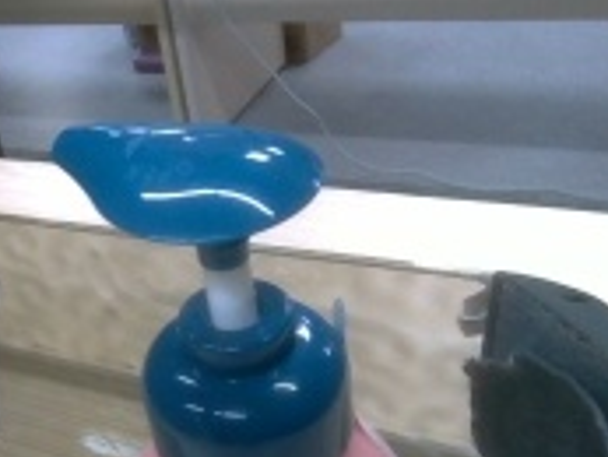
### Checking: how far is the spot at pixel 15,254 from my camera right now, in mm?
309 mm

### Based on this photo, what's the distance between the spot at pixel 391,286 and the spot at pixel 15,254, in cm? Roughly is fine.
16 cm

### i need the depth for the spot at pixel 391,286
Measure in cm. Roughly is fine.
26 cm

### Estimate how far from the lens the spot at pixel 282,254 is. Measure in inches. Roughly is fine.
11 in

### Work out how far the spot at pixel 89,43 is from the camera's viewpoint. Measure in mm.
2612 mm

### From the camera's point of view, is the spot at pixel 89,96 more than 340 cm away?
no

